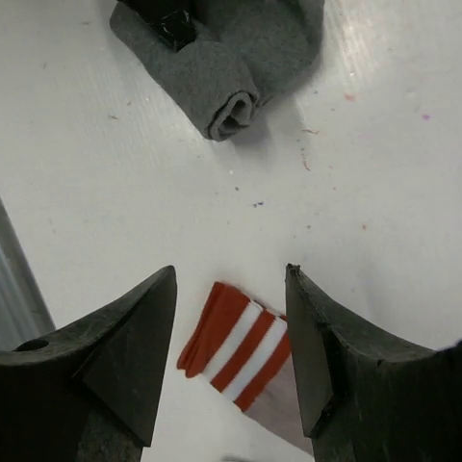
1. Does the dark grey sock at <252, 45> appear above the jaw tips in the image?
Yep
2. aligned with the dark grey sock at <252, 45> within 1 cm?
Nope
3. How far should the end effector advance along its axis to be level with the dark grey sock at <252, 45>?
13.1 cm
